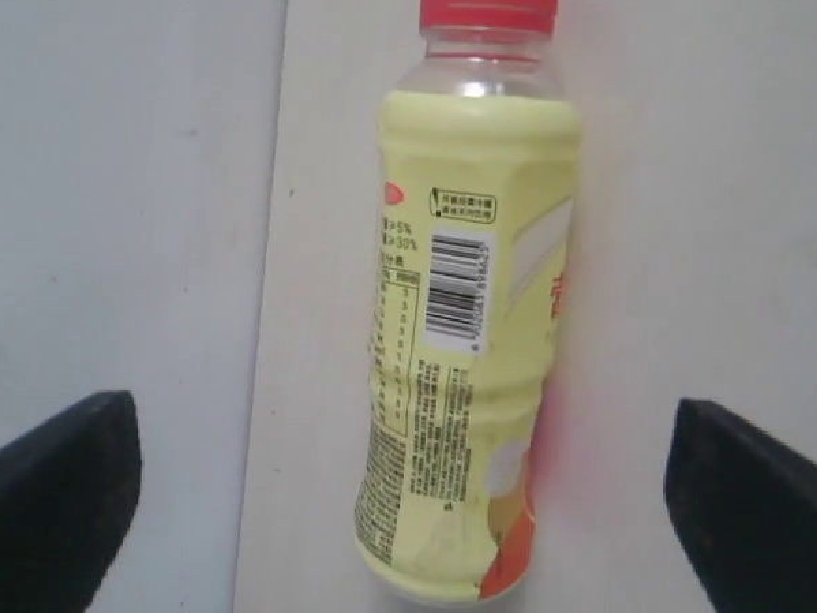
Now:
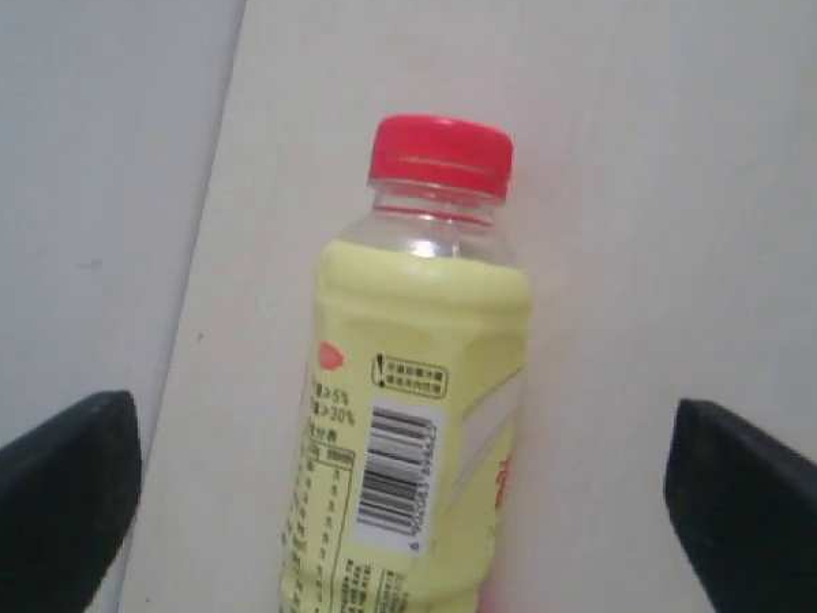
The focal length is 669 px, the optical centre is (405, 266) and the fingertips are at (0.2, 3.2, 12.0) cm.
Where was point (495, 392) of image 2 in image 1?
[546, 215]
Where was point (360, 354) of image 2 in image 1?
[418, 189]
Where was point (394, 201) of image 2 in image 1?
[444, 47]
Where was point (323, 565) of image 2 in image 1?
[400, 365]
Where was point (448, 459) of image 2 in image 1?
[501, 274]
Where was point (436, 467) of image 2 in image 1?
[490, 282]
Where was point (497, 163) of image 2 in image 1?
[541, 0]
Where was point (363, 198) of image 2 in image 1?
[418, 48]
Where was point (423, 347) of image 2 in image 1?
[472, 179]
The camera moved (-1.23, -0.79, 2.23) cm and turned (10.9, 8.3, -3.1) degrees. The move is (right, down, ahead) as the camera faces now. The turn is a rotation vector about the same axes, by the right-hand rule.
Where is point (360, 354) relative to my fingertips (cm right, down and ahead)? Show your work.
Same point in image 1: (418, 189)
Lens distortion: small
Without the rotation = (418, 189) rotated by (-10.9, -8.3, 3.1) degrees = (321, 315)
Parallax in x = 321 − 360 = -39 px
Pixels from centre = 321 − 405 = -84 px
Depth = (focal length × move right − pixels from centre × move ahead) / parallax = (669 × (-1.23) − (-84) × 2.23) / (-39) = (-822.87 − (-187.32)) / (-39) = -635.55 / (-39) = 16.3 cm
Right of the camera = (x − centre x) × depth / focal length = (360 − 405) × 16.3 / 669 = -1.1 cm
Down from the camera = (y − centre y) × depth / focal length = (354 − 266) × 16.3 / 669 = 2.1 cm
Offset = (right, down, depth) − fingertips = (-1.1, 2.1, 16.3) − (0.2, 3.2, 12.0) = (-1.3, -1.1, 4.3) cm
If I closed now, would that point be between the fingertips? no
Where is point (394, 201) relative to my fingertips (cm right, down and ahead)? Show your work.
Same point in image 1: (444, 47)
Lens distortion: small
Without the rotation = (444, 47) rotated by (-10.9, -8.3, 3.1) degrees = (355, 181)
Parallax in x = 355 − 394 = -39 px
Pixels from centre = 355 − 405 = -50 px
Depth = (focal length × move right − pixels from centre × move ahead) / parallax = (669 × (-1.23) − (-50) × 2.23) / (-39) = (-822.87 − (-111.5)) / (-39) = -711.37 / (-39) = 18.2 cm
Right of the camera = (x − centre x) × depth / focal length = (394 − 405) × 18.2 / 669 = -0.3 cm
Down from the camera = (y − centre y) × depth / focal length = (201 − 266) × 18.2 / 669 = -1.8 cm
Offset = (right, down, depth) − fingertips = (-0.3, -1.8, 18.2) − (0.2, 3.2, 12.0) = (-0.5, -5.0, 6.2) cm
If I closed now, would that point be between the fingertips? no
